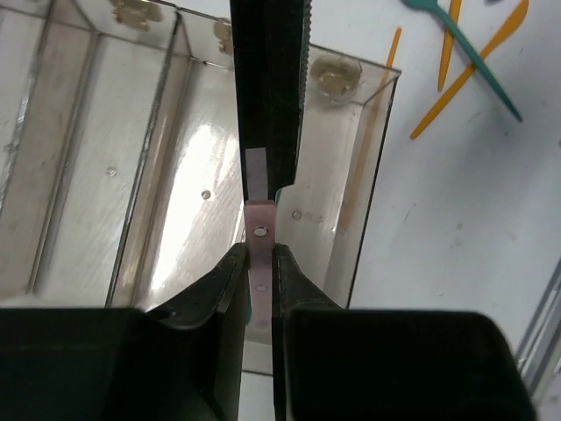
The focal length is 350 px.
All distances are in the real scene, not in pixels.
The spot at (273, 197) and the spot at (319, 70) are 17.9 cm apart.
Of the two, the spot at (264, 138) and the spot at (391, 98), the one nearest the camera is the spot at (264, 138).
The vector from the spot at (487, 260) to the spot at (264, 138) has a length of 30.0 cm.
